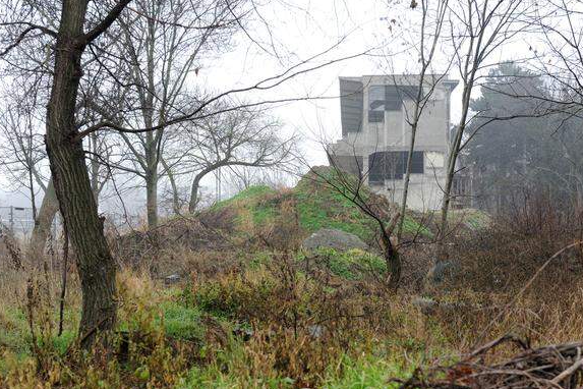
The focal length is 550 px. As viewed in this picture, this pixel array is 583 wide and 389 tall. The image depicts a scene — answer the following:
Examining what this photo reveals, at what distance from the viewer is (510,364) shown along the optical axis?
88.7 inches

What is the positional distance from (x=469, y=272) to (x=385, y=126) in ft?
68.2

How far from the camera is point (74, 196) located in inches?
188

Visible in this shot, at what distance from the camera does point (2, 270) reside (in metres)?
8.85

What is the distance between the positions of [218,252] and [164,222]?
14.2 ft

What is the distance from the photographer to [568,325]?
6030 mm

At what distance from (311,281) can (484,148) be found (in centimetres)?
3628

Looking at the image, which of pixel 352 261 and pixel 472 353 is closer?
pixel 472 353

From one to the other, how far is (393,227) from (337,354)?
18.2ft

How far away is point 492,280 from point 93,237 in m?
7.62

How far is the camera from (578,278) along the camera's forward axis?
8556mm

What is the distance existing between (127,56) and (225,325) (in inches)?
146

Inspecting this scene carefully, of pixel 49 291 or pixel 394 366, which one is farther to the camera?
pixel 49 291

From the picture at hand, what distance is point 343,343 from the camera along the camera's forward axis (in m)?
4.68

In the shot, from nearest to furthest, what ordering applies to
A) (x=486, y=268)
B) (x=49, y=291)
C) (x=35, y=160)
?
(x=49, y=291) < (x=486, y=268) < (x=35, y=160)

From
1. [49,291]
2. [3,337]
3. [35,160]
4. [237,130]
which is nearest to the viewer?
[3,337]

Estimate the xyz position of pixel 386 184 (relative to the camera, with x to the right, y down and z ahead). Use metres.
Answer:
(3.99, -0.41, 23.28)

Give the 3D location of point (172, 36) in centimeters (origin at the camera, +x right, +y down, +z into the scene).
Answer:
(-321, -427, 1496)

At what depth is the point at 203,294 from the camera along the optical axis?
7.39m

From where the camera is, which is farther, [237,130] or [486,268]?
[237,130]

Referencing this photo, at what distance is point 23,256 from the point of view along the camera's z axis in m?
10.8

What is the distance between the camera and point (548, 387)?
1.91 m

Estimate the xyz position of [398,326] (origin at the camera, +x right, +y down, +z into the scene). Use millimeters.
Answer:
(1213, 1496, 6257)
